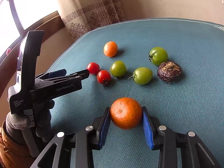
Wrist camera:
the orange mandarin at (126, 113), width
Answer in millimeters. Close to 36 mm.
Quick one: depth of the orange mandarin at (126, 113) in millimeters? It's about 99 mm away.
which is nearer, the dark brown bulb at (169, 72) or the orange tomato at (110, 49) Looks like the dark brown bulb.
